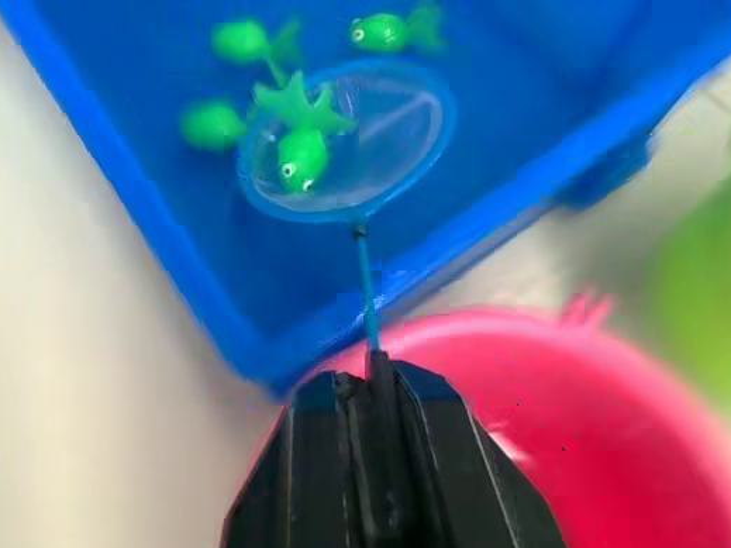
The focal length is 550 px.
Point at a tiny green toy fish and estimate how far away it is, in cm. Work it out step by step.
Location: (241, 42)
Endpoints: (216, 53), (300, 53)
Size in the image = 300 - 216 = 84 px
Actual size: about 3.8 cm
Distance from the camera = focal length * actual size / size in the image = 550 * 3.8 / 84 = 24.9 cm
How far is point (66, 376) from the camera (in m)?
0.223
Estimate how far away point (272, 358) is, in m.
0.136
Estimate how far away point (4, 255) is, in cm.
23.9
